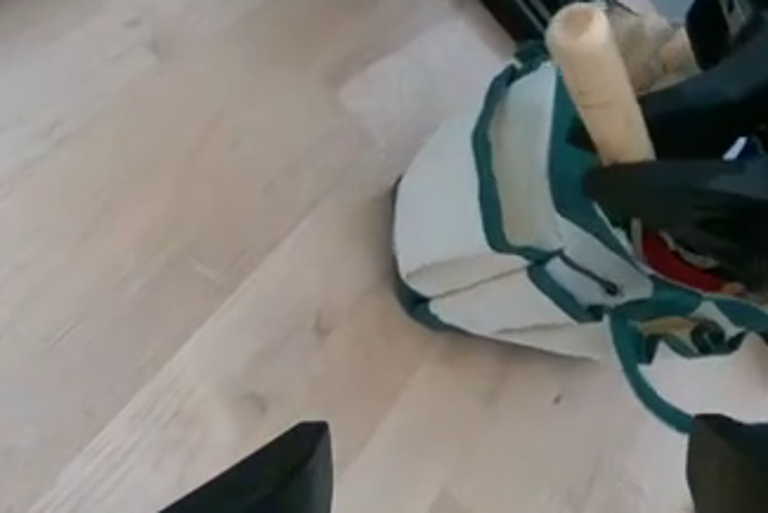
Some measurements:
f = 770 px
For my lab report, what is the width of the wooden handle at x=580, y=34? Use m. Answer in JSON. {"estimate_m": 0.016}
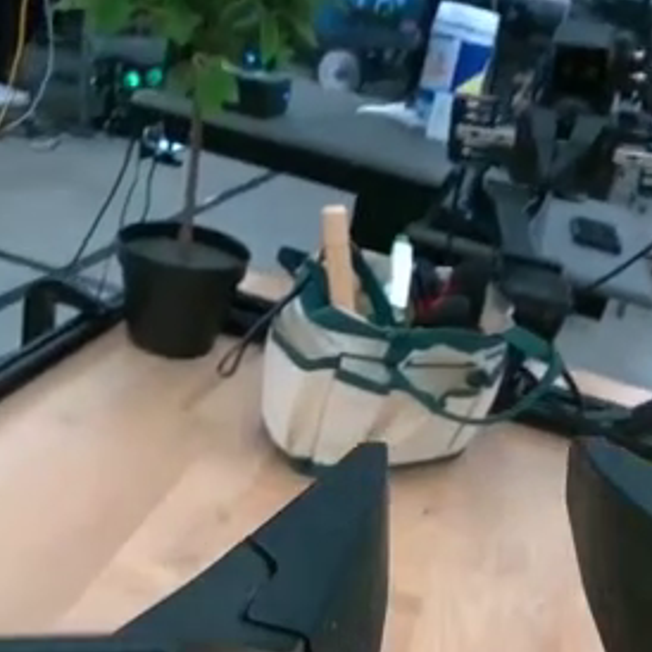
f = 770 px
For my lab report, what is the width of the black pot at x=182, y=277? Use m. Answer in JSON. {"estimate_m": 0.095}
